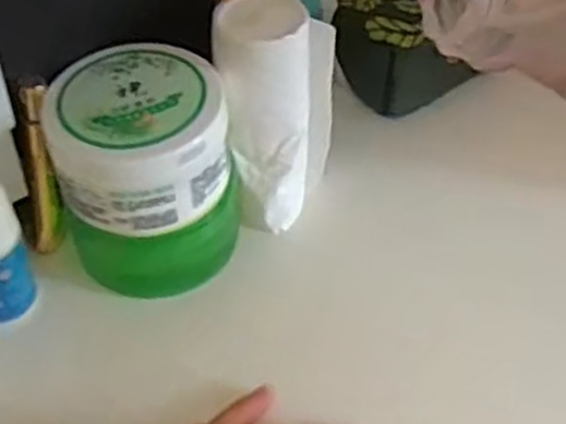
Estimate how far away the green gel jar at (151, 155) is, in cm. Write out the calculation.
Endpoints: (145, 42), (145, 298)
True size ≈ 14.1 cm
Size in pixels = 298 - 42 = 256 px
Focal length ≈ 860 px
Depth = focal length · true size / size in pixels = 860 · 14.1 / 256 = 47.4 cm
